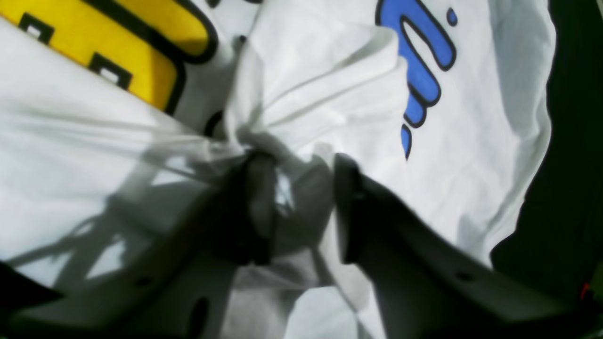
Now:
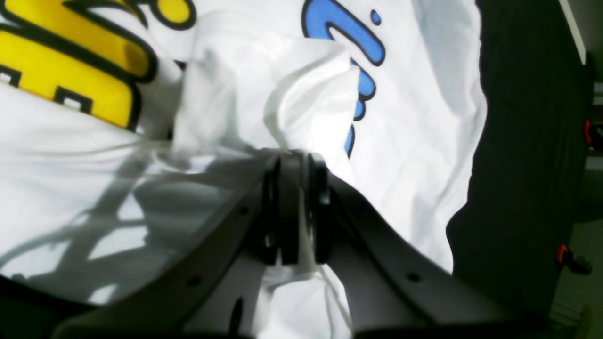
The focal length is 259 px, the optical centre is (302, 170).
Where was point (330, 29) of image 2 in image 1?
[404, 24]
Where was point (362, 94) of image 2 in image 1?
[423, 98]
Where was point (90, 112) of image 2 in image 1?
[127, 88]
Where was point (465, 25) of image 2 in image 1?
[542, 40]
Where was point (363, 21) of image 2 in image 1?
[439, 20]
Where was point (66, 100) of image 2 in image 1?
[102, 70]
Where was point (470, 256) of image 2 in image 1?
hidden
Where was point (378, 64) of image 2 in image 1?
[446, 69]
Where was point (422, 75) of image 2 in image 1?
[488, 88]
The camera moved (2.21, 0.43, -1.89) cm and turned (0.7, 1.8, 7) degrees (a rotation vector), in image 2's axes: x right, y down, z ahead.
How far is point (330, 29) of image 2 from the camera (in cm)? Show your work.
In image 1: (404, 24)
Lens distortion: small
Corrected for the turn = (404, 24) rotated by (-0.7, -1.8, -7) degrees = (376, 19)
Disparity in x = 376 - 330 = 46 px
Pixels from centre = 376 - 302 = 74 px
Depth = (focal length * move right - pixels from centre * move ahead) / disparity = (259 * 2.21 - 74 * (-1.89)) / 46 = (572.39 - (-139.86)) / 46 = 712.25 / 46 = 15.5 cm
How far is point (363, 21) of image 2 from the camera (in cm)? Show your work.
In image 1: (439, 20)
Lens distortion: small
Corrected for the turn = (439, 20) rotated by (-0.7, -1.8, -7) degrees = (409, 12)
Disparity in x = 409 - 363 = 46 px
Pixels from centre = 409 - 302 = 107 px
Depth = (focal length * move right - pixels from centre * move ahead) / disparity = (259 * 2.21 - 107 * (-1.89)) / 46 = (572.39 - (-202.23)) / 46 = 774.62 / 46 = 16.8 cm
